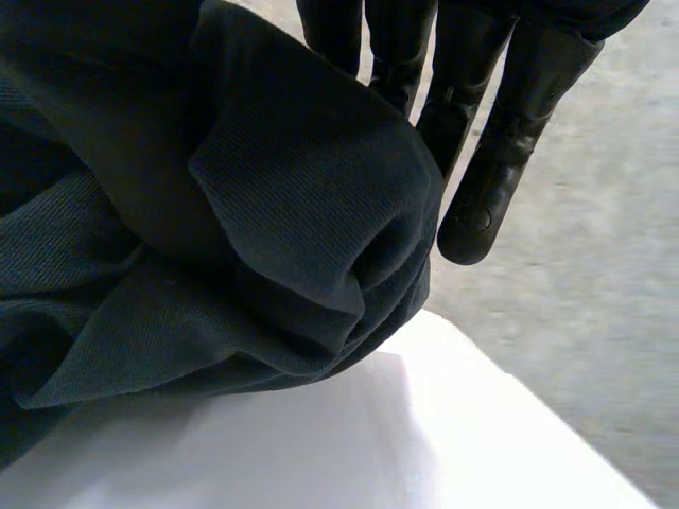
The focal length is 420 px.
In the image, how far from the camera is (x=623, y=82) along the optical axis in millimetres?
472

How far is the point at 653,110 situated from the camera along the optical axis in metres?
0.48

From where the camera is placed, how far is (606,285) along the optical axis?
515 mm

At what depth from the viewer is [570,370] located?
0.53m

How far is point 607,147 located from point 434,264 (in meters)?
0.24

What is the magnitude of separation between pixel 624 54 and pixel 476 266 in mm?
289

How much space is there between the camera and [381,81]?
0.446ft

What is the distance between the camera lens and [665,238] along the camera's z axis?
51.1 centimetres

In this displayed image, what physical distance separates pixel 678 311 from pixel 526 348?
0.21 metres

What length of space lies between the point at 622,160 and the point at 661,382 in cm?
30.1

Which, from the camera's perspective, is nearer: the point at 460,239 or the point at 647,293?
the point at 460,239

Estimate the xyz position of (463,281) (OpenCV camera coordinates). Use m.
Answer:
(0.151, 0.036, 0.496)

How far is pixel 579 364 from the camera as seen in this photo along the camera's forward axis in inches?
20.90

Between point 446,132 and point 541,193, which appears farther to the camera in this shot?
point 541,193

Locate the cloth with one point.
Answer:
[212, 212]

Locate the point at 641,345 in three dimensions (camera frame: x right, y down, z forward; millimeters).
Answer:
(395, 122, 534)

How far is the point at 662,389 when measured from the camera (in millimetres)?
549
